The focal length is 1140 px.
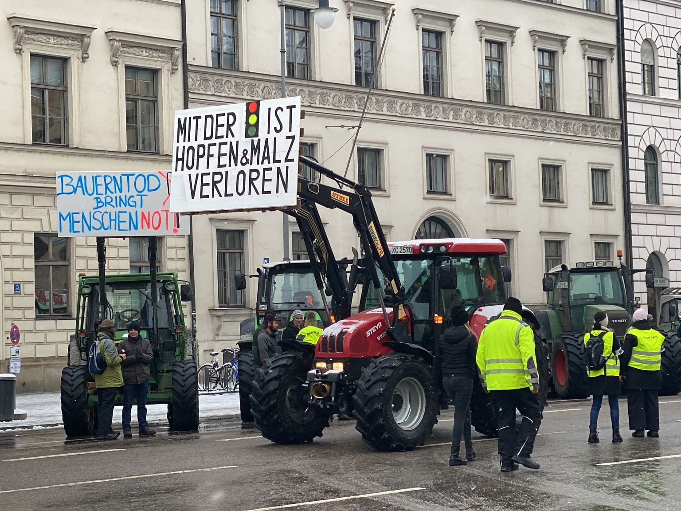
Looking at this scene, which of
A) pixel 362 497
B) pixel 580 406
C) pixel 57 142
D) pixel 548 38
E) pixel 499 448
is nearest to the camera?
pixel 362 497

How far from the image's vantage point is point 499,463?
12.5m

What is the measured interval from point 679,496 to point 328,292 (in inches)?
272

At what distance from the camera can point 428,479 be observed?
1129 cm

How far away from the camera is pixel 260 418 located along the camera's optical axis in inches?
577

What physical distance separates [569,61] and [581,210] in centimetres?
538

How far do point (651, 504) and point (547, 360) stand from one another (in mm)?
6119

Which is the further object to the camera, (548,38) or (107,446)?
(548,38)

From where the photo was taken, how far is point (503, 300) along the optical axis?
15.7 m

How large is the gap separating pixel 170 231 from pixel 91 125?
12.8 m

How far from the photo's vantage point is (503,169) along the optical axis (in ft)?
128

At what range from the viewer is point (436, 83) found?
37.3 metres

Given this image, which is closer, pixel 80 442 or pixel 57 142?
pixel 80 442

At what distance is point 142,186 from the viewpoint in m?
18.0

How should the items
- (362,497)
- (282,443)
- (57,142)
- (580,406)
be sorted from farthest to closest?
(57,142) → (580,406) → (282,443) → (362,497)

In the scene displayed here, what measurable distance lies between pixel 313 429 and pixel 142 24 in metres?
18.4

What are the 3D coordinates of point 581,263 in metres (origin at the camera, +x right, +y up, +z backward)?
(5.24, -0.17, -24.88)

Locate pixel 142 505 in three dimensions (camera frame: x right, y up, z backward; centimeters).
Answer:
(-175, -220, -1005)

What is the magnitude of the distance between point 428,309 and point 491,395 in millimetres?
3065

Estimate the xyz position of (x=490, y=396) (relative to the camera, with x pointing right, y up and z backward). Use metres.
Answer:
(1.63, -1.53, -12.39)

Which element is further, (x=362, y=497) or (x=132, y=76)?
(x=132, y=76)

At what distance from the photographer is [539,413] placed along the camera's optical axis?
12.2m

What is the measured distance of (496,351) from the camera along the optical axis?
12094mm
